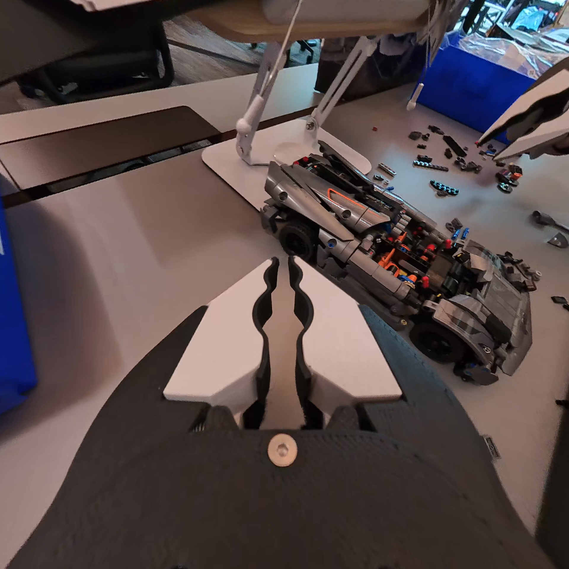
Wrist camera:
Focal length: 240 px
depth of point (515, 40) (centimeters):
122.3
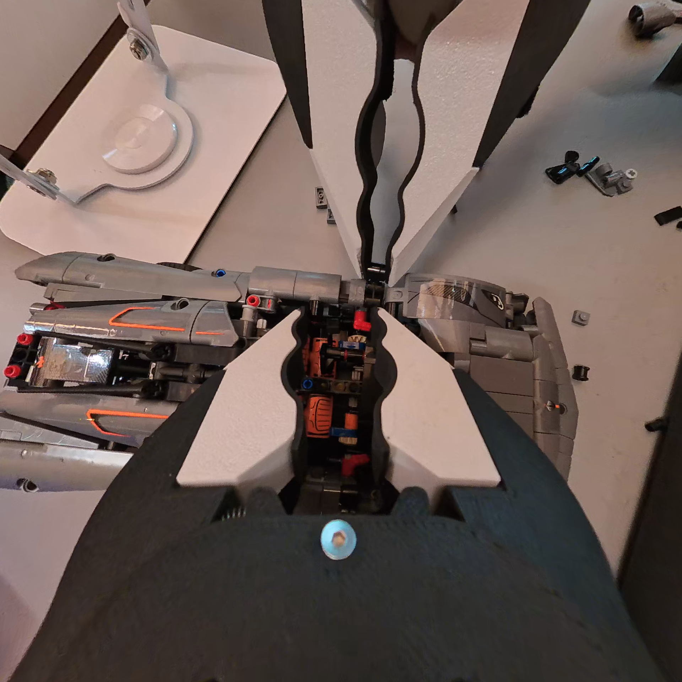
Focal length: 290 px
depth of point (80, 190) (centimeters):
22.2
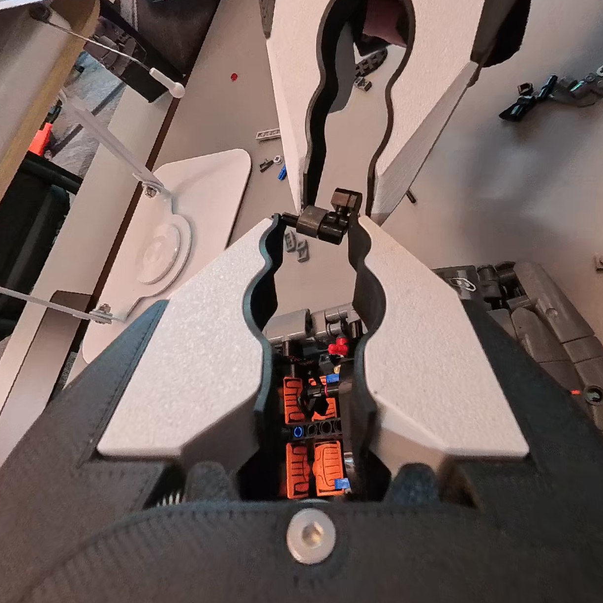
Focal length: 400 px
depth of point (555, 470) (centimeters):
6.2
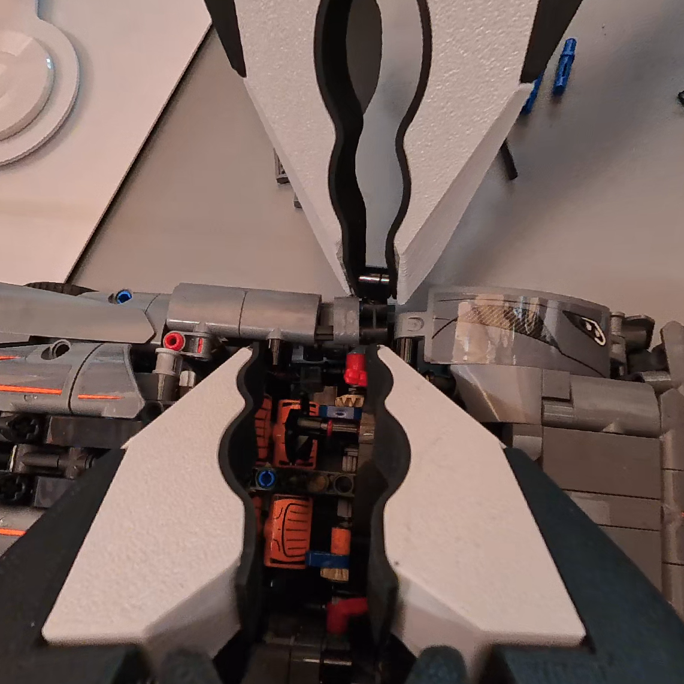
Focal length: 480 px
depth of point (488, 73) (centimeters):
10.5
